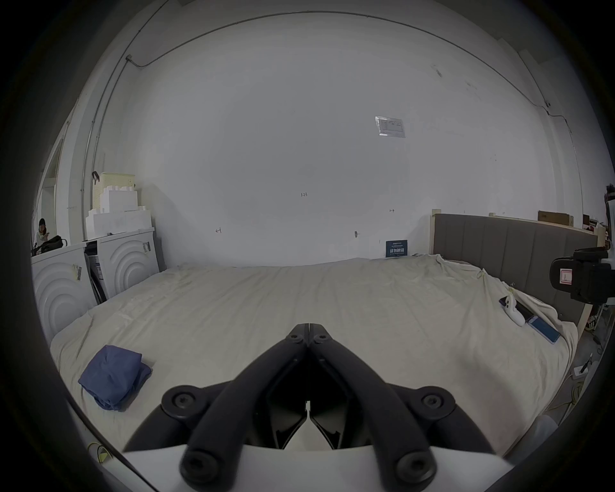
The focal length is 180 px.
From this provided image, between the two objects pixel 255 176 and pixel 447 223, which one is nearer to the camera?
pixel 447 223

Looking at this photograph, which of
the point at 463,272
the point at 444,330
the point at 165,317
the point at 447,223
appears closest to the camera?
the point at 444,330

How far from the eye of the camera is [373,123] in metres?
1.058

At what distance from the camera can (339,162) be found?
1.127 meters

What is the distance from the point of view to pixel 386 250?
4.024ft

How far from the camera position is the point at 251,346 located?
1.362 ft

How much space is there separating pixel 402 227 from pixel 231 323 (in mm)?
1212

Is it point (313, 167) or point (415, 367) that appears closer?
point (415, 367)

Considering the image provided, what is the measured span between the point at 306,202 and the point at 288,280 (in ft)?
1.803

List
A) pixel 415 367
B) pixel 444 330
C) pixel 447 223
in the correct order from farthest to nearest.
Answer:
1. pixel 447 223
2. pixel 444 330
3. pixel 415 367

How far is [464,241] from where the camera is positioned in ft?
2.522

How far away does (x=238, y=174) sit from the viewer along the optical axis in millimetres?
1151

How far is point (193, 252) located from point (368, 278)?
4.189 feet

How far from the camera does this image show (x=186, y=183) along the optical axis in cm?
116.2

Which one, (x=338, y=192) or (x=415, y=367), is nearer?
(x=415, y=367)

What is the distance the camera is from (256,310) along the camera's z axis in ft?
1.959

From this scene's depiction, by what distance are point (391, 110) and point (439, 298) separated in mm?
1327

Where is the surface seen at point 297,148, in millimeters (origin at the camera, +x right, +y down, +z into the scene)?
(-71, -664, 1113)

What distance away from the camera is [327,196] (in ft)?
3.845

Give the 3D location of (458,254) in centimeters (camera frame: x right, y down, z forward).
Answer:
(87.3, 4.7, 81.9)

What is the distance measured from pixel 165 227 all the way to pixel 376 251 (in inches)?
67.13

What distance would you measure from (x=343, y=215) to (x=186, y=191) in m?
1.214

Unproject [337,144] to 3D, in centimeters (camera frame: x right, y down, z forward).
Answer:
(20.1, -69.3, 110.3)
